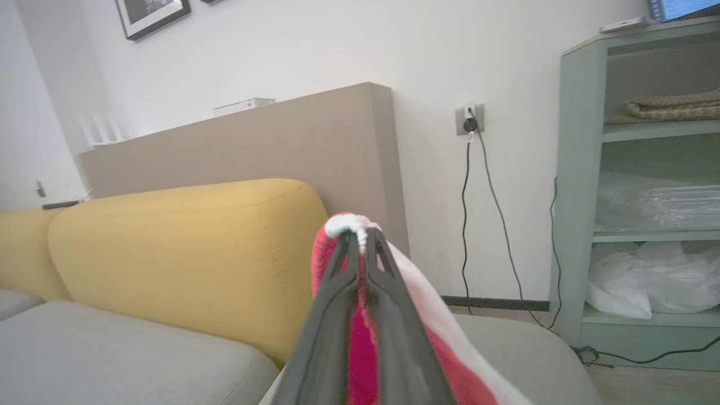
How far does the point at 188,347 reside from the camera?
647 millimetres

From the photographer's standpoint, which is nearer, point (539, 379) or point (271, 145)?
point (539, 379)

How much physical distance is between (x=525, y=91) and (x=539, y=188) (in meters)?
0.316

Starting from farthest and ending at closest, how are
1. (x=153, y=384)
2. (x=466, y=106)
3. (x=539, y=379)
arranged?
1. (x=466, y=106)
2. (x=153, y=384)
3. (x=539, y=379)

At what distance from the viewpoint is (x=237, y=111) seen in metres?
0.908

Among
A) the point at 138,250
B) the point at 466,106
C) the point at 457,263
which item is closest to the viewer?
the point at 138,250

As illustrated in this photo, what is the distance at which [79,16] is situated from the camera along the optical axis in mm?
1176

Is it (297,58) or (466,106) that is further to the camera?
(297,58)

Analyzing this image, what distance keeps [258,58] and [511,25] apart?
0.865 meters

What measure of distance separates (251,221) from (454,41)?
2.617ft

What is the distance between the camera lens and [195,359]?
1.989 ft

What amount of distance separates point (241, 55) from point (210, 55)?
151mm

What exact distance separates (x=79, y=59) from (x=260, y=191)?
1438 millimetres

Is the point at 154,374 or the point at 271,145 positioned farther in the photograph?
the point at 271,145

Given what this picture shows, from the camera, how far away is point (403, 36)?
0.873m

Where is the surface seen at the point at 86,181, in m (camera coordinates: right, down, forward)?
(-1.239, -0.148, 1.188)

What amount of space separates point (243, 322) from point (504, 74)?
1024 millimetres

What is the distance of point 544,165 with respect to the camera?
0.882 metres

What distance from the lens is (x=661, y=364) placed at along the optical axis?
0.825 m

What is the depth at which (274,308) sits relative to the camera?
2.245 ft

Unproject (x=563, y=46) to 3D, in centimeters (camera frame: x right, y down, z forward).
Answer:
(58.3, -48.5, 76.2)

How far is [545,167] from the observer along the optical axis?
88.3 cm

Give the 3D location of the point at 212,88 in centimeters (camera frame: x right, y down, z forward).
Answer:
(-61.5, -52.7, 112.3)
